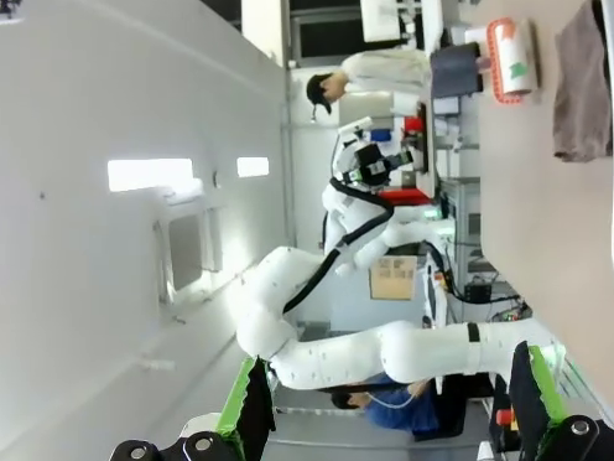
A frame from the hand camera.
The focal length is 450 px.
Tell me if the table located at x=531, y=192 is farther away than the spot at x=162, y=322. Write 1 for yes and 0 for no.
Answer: 0
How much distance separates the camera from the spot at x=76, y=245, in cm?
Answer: Maybe 215.0 centimetres.
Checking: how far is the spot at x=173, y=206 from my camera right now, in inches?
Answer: Depth: 125.7 inches.
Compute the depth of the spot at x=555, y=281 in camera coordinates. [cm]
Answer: Close to 56.3 centimetres.
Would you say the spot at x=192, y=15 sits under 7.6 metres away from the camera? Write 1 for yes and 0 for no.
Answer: 1
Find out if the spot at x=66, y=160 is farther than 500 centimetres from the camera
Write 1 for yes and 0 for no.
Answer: 0
